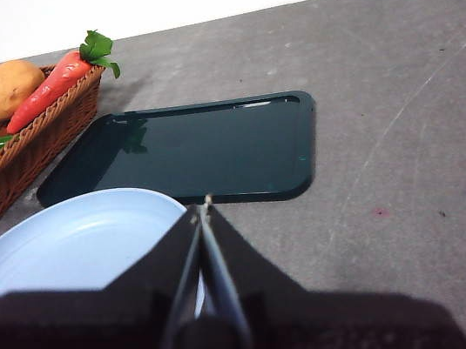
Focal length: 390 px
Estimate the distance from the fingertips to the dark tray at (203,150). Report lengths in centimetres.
roughly 25.8 cm

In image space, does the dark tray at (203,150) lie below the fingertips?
no

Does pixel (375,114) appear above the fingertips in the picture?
yes

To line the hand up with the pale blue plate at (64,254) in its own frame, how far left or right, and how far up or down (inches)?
left 4.2 in, then down 4.8 in

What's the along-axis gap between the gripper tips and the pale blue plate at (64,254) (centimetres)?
roughly 14.9 cm

